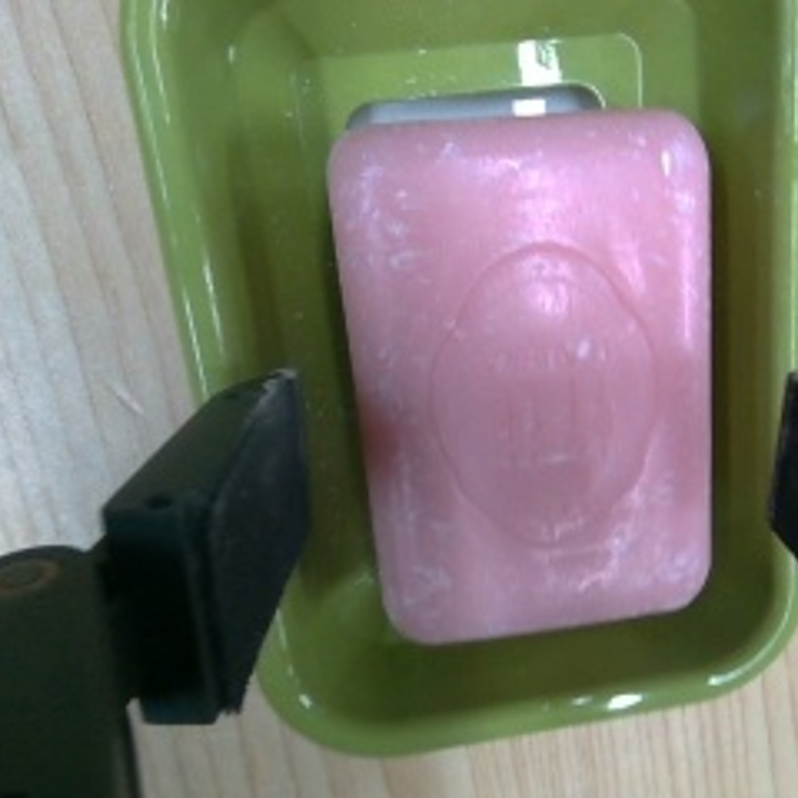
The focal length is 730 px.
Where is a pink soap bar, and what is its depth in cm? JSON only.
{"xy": [520, 224], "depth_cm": 9.5}
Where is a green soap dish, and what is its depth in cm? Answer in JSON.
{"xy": [254, 74], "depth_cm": 10.7}
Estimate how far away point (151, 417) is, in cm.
13.6
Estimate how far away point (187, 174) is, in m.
0.095
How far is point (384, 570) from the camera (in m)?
0.112
